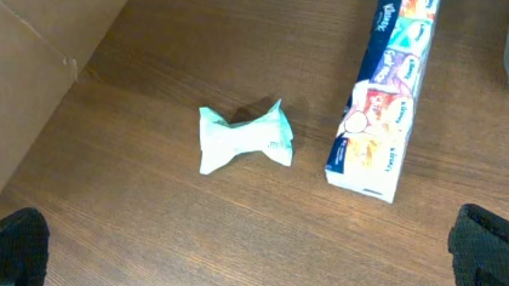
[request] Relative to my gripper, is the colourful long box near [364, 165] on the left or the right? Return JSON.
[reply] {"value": "right"}
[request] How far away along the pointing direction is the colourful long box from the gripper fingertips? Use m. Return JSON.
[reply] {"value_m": 0.260}
